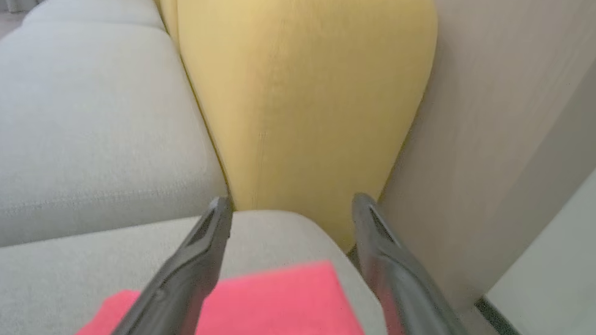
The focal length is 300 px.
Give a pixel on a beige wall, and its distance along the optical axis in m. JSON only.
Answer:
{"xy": [538, 89], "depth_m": 0.381}

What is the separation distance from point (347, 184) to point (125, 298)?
40.8cm

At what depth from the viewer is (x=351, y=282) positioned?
336 millimetres

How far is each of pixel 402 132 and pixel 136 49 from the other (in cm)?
81.0

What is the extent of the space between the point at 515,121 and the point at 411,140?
0.184 meters

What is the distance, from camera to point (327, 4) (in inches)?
14.49

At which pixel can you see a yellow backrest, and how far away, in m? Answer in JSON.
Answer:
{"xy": [294, 58], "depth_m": 0.393}

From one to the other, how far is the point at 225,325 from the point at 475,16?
511mm

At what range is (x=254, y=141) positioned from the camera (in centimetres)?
47.2

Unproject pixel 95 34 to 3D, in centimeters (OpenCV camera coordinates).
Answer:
(-65.2, -43.0, 94.7)

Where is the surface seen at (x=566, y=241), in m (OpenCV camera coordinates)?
(0.525, 0.144, 0.580)

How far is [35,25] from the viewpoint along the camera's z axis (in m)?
0.972

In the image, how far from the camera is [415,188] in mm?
588

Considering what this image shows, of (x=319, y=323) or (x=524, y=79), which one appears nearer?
(x=319, y=323)

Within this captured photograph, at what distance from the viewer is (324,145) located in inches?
19.11

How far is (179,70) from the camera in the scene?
834mm

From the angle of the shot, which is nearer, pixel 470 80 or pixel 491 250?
pixel 470 80

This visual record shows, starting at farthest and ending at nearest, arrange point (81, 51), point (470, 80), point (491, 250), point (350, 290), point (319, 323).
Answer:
point (81, 51) → point (491, 250) → point (470, 80) → point (350, 290) → point (319, 323)

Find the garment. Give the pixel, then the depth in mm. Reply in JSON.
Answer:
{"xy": [275, 321], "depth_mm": 244}

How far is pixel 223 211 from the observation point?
0.098 meters
